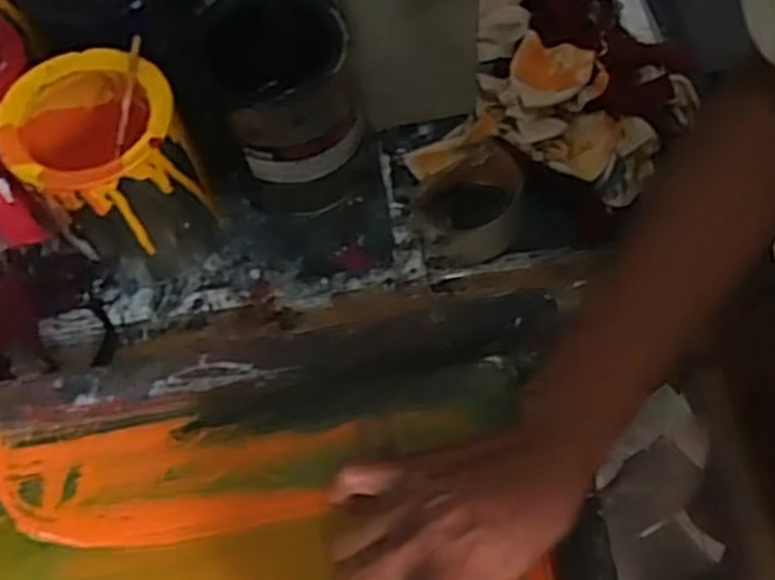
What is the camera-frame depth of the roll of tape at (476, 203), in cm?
64.3
